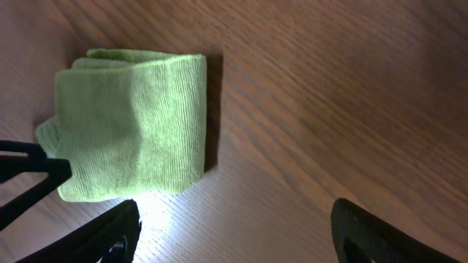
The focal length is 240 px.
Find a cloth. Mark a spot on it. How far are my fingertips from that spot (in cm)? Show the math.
Where the fingertips would meet: pixel (231, 217), depth ≈ 9.5 cm
Cloth: pixel (126, 128), depth ≈ 22.3 cm
Forward = object depth - fingertip depth = 22.3 - 9.5 = 12.8 cm
Right of the fingertips ≈ -9.9 cm
Down from the fingertips ≈ -3.6 cm
Straight-line distance = sqrt(forward^2 + right^2 + down^2) = sqrt(12.8^2 + (-9.9)^2 + (-3.6)^2) = 16.6 cm
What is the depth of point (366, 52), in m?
0.215
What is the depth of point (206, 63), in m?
0.233
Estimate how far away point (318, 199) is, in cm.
22.5
